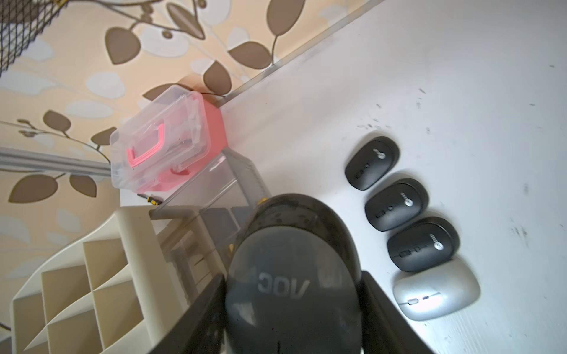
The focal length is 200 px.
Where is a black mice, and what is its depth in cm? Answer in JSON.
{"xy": [375, 159], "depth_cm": 32.9}
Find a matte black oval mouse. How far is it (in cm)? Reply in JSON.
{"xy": [424, 245], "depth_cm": 28.8}
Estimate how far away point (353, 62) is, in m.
0.399
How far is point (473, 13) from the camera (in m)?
0.331
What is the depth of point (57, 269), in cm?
24.1
